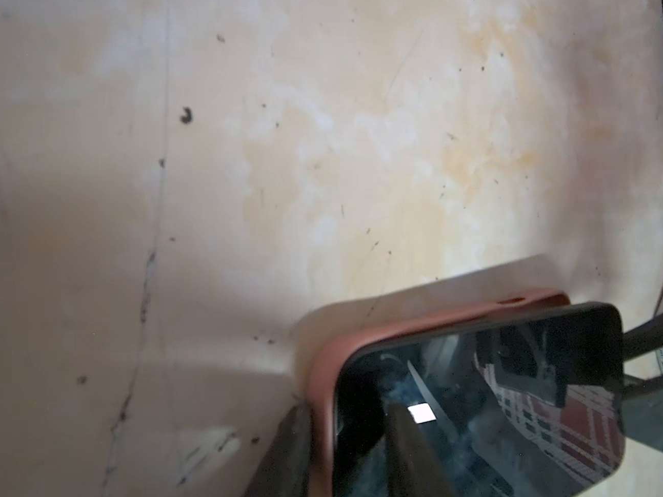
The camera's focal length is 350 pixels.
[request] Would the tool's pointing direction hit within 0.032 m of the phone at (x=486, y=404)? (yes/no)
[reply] No
